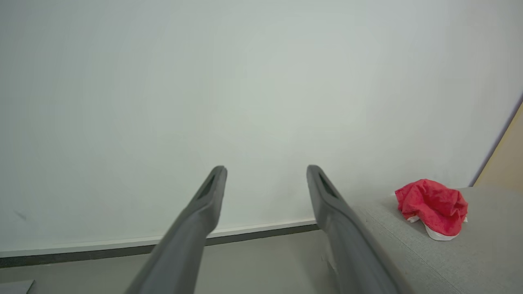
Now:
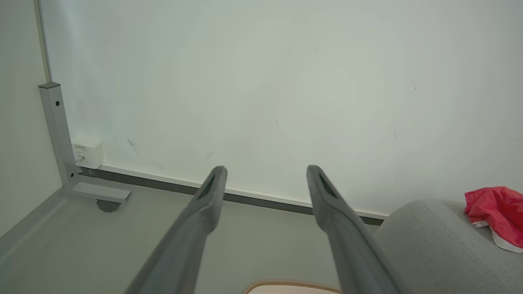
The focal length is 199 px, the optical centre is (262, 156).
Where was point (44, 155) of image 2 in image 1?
out of view
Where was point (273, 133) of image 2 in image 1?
[204, 167]
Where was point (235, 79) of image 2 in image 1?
[143, 116]
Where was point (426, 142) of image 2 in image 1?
[353, 144]
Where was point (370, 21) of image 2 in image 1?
[279, 40]
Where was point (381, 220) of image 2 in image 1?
hidden
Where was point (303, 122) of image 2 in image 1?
[234, 149]
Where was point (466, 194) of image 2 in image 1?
[396, 192]
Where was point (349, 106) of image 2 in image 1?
[277, 125]
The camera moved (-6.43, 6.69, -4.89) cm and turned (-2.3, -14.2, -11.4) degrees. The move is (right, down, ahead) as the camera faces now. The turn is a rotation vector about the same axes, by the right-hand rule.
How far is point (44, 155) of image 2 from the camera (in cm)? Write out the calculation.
Same point in image 1: out of view, so can't triangulate
Estimated depth ≈ 48.6 cm
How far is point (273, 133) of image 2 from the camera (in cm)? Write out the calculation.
Same point in image 1: (204, 167)
Lens distortion: small
Without the rotation = (204, 167) rotated by (2.3, 14.2, 11.4) degrees = (254, 152)
Shift in x = 254 − 273 = -19 px
Pixels from centre = 254 − 262 = -8 px
Depth = (focal length × move right − pixels from centre × move ahead) ÷ shift = (199 × (-6.43) − (-8) × (-4.89)) ÷ (-19) = (-1279.57 − 39.12) ÷ (-19) = -1318.69 ÷ (-19) = 69.4 cm
